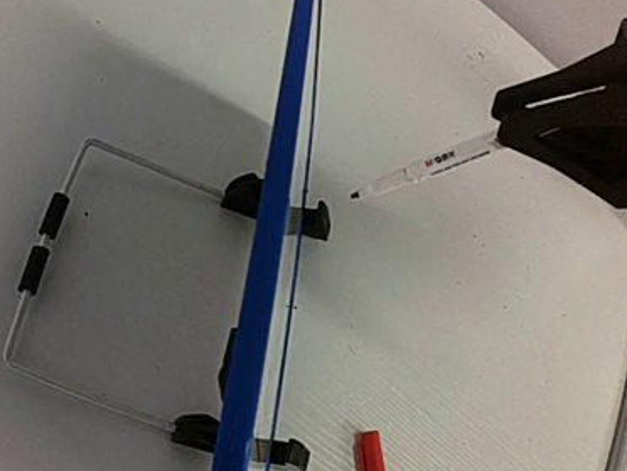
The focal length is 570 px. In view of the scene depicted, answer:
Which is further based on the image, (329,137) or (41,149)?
(329,137)

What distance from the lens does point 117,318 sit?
306mm

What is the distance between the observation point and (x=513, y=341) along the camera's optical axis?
0.432 m

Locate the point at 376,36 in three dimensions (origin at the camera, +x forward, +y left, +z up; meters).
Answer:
(0.556, -0.067, 0.199)

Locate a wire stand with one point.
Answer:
[34, 270]

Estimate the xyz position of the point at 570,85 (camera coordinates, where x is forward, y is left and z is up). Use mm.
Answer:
(237, -118, 66)

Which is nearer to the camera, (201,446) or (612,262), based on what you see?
(201,446)

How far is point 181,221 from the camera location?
35.4 cm

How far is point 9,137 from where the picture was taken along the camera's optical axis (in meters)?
0.327

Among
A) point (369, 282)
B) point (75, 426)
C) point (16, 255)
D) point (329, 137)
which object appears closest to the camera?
point (75, 426)

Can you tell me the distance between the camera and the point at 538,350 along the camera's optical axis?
441mm

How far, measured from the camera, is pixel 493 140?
0.253 metres

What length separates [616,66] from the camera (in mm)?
232

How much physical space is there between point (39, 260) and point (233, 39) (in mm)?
261

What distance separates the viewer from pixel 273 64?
18.37 inches

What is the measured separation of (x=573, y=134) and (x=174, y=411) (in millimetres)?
246

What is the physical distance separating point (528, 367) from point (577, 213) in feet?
0.704

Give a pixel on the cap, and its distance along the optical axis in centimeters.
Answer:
(371, 463), 32.4 centimeters

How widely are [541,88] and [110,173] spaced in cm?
25.8
